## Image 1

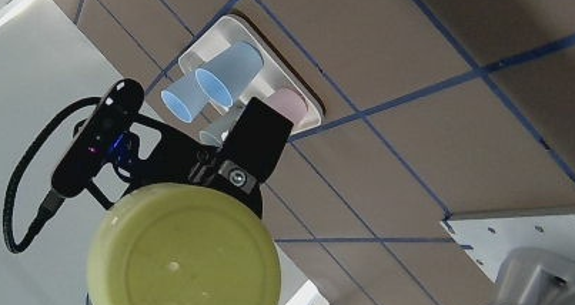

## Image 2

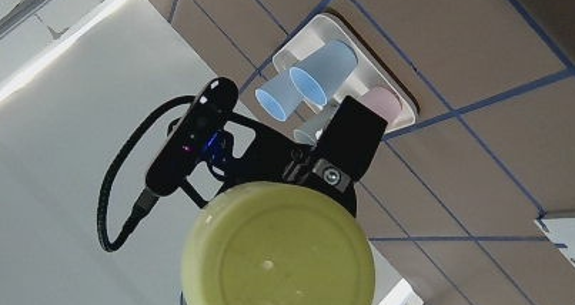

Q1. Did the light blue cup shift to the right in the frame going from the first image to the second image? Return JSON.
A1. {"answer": "yes"}

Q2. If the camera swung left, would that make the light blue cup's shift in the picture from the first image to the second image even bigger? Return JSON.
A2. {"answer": "yes"}

